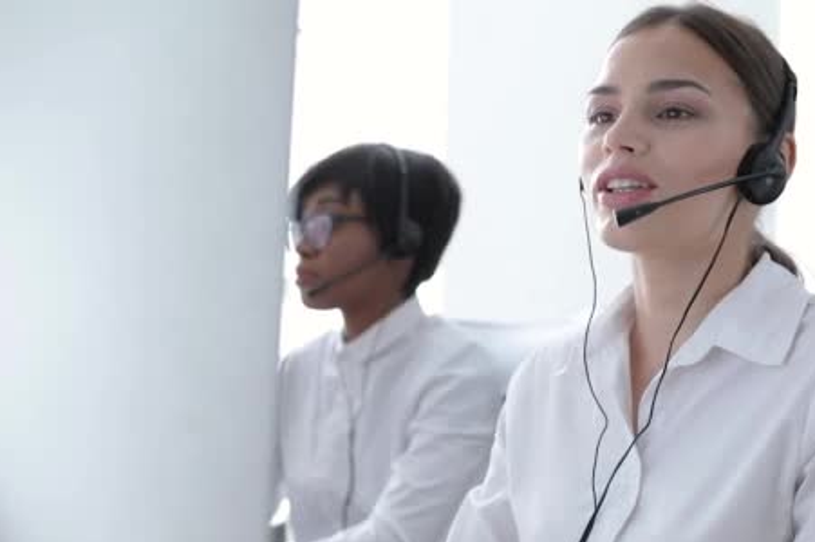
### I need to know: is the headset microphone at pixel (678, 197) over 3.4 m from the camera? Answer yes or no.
No.

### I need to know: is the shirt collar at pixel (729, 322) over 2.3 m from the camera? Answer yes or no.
No.

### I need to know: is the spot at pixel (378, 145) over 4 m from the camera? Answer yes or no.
No.

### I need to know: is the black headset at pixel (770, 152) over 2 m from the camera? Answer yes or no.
No.

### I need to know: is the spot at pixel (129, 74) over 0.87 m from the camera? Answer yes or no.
Yes.

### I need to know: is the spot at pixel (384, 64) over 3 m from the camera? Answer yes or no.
No.

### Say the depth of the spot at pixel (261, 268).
The spot at pixel (261, 268) sits about 1.61 m away.

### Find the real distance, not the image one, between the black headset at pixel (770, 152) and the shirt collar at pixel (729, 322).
Close to 0.16 m.

